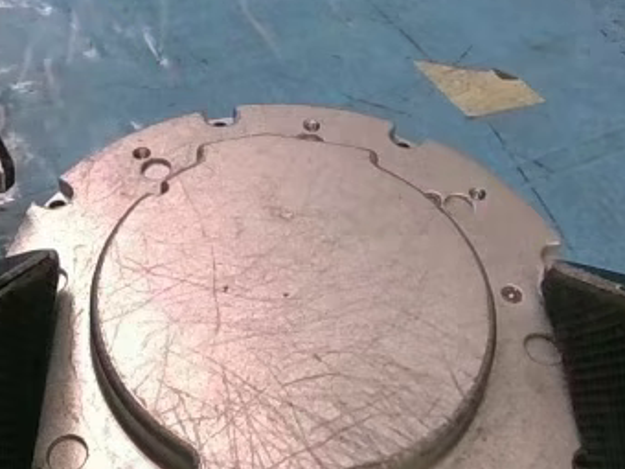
<question>Please determine whether the point at 460,4 is closer to the camera than the point at 276,162.</question>
<answer>No</answer>
<question>Please determine whether the point at 568,411 is closer to the camera than the point at 135,96.</question>
<answer>Yes</answer>
<question>Please determine whether the point at 300,57 is closer to the camera than the point at 570,407.</question>
<answer>No</answer>
<question>Range to the point at 348,381, in millimeters?</question>
<answer>87</answer>
<question>How far are the point at 276,162 and the point at 570,407 from each other, in millimeters?</question>
<answer>51</answer>
